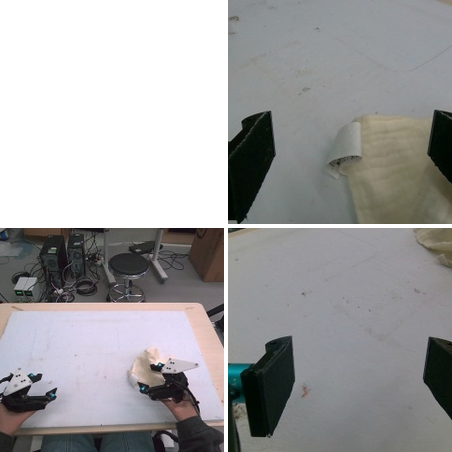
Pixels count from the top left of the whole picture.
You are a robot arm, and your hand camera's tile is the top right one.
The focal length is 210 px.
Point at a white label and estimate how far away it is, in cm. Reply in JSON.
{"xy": [345, 148], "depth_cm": 16.2}
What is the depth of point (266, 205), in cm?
15.3
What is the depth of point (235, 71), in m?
0.264
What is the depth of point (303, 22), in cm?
35.0
